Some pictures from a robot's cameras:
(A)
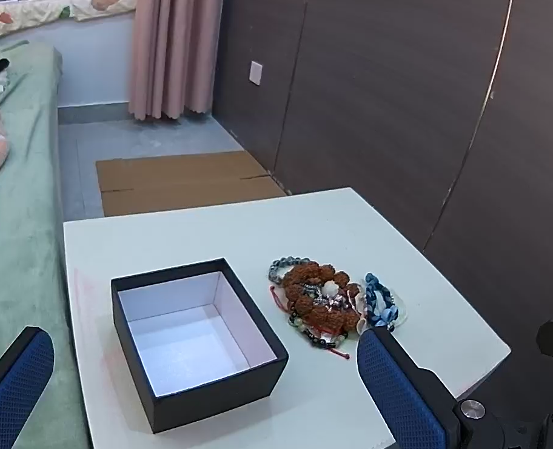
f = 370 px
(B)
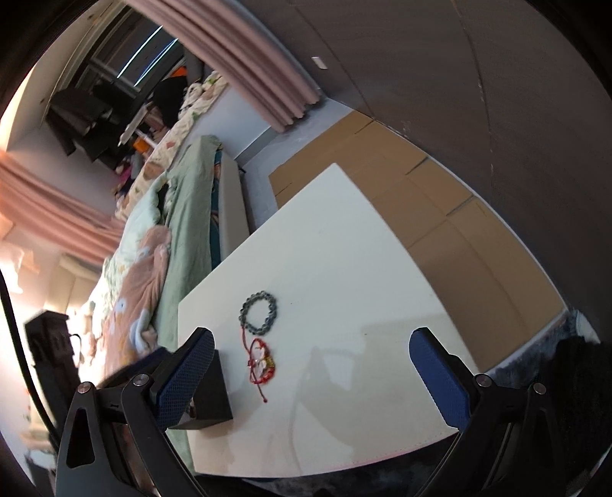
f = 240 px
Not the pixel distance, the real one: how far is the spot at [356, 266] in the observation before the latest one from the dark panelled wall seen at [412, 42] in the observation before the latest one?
Around 67.6 centimetres.
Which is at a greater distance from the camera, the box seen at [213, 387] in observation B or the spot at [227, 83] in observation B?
The spot at [227, 83] in observation B.
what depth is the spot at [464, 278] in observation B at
Around 54.0 centimetres.
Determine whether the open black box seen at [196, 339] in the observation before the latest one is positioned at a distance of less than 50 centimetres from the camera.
Yes.
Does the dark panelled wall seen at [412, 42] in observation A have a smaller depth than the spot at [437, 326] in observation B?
No.
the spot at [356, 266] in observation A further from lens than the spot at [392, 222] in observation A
No.
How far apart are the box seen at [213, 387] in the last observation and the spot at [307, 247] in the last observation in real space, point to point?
Around 23.6 centimetres.
